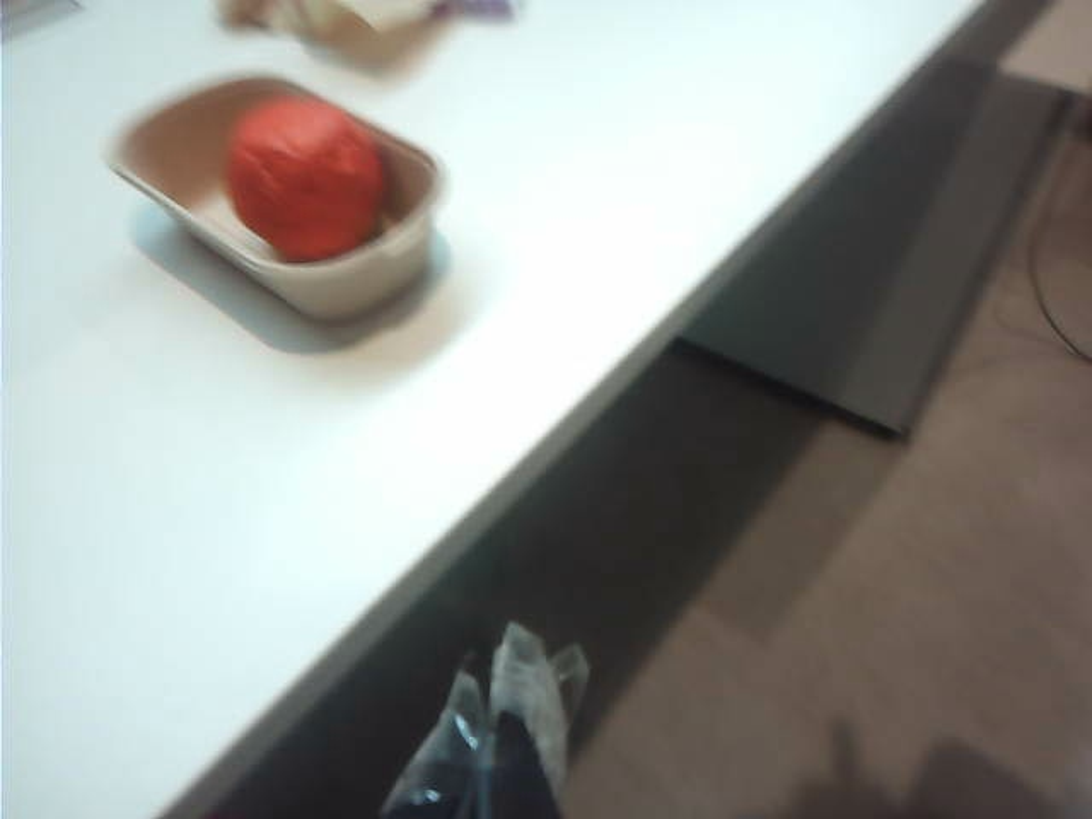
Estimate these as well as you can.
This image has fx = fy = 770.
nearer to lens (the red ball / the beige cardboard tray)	red ball
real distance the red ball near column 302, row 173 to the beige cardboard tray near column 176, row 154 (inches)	4.9
